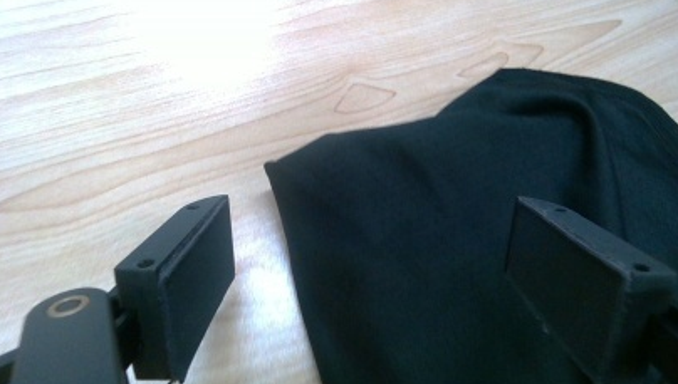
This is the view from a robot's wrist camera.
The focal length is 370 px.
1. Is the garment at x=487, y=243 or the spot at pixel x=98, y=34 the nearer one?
garment at x=487, y=243
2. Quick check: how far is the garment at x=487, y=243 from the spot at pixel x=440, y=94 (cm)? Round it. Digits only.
8
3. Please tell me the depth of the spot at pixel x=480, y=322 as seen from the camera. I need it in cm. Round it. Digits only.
10
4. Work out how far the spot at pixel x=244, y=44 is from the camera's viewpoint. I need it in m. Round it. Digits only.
0.17
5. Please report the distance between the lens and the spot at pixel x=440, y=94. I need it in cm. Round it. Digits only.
17
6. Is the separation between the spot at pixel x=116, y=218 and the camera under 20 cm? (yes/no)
yes
